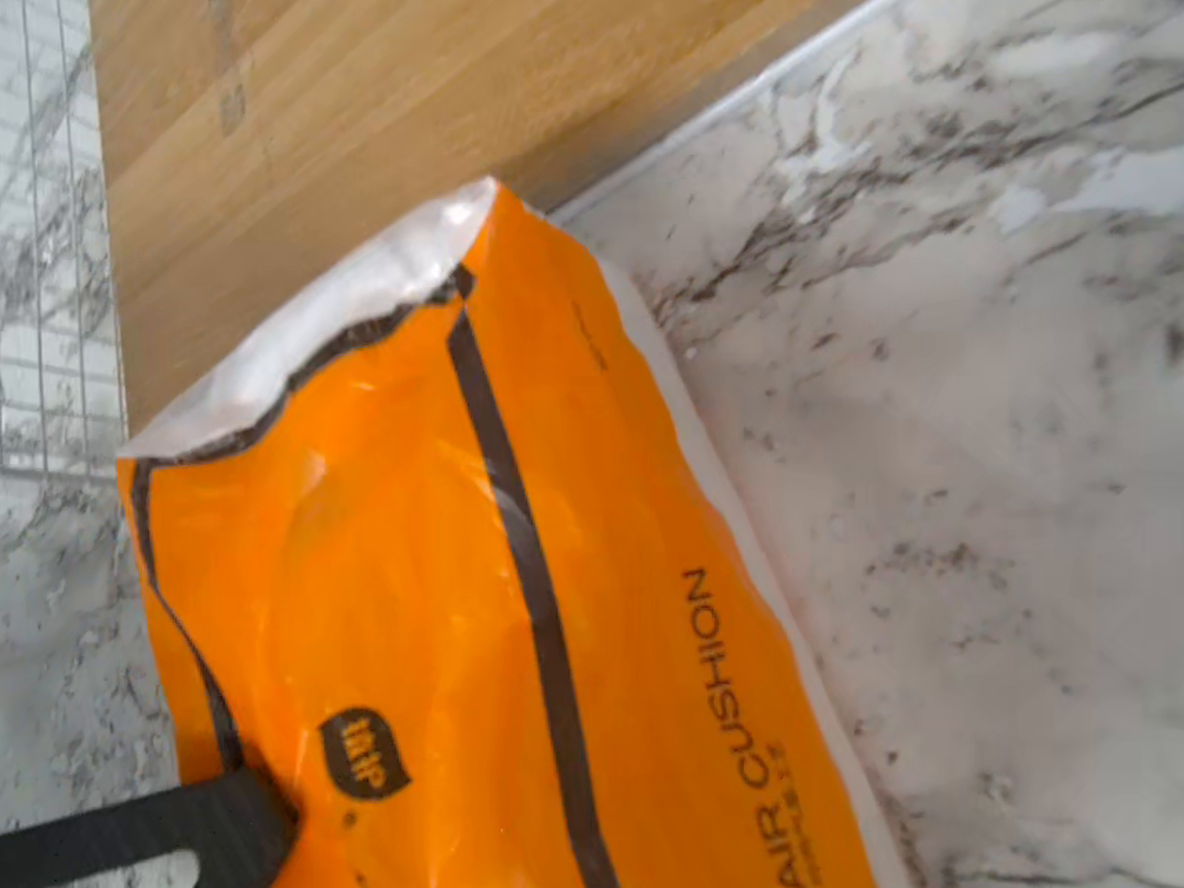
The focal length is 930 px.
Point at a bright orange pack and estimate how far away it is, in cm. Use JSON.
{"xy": [472, 622], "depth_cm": 12.5}
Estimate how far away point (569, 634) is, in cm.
12.3
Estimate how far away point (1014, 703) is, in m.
0.149
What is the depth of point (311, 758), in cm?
13.9
